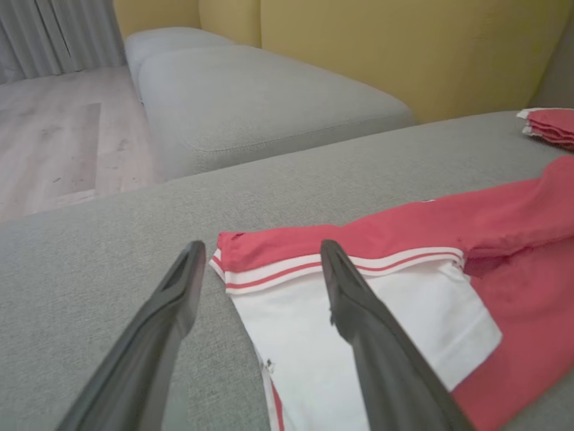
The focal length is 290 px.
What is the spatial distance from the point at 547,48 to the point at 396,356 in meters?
0.931

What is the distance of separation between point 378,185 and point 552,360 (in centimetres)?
20.0

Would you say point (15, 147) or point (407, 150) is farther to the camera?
point (15, 147)

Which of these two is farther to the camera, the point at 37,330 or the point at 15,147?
the point at 15,147

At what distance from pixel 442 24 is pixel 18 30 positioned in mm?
3395

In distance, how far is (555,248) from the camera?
232 mm

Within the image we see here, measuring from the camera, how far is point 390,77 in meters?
0.788

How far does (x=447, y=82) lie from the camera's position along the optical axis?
67.1 centimetres

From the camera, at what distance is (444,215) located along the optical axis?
9.90 inches

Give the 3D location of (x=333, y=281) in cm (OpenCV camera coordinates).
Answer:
(1.4, 2.0, 8.8)

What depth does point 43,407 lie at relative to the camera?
0.144 meters

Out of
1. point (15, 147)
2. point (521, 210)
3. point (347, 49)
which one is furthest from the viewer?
point (15, 147)

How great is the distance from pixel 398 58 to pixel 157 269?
0.781 meters

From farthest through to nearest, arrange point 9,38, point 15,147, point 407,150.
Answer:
point 9,38 > point 15,147 > point 407,150

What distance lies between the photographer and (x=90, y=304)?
0.199 m

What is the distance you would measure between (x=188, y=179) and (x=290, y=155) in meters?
0.141

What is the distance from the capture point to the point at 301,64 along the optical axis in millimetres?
952

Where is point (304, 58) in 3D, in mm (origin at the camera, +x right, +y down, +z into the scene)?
(62, -594, 1131)

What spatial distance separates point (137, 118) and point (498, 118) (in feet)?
5.427

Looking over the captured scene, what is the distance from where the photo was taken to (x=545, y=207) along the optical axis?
260 millimetres

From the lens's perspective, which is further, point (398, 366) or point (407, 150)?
point (407, 150)

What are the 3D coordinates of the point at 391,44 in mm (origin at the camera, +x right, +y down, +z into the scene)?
(261, -428, 761)

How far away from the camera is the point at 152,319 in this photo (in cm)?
6.7
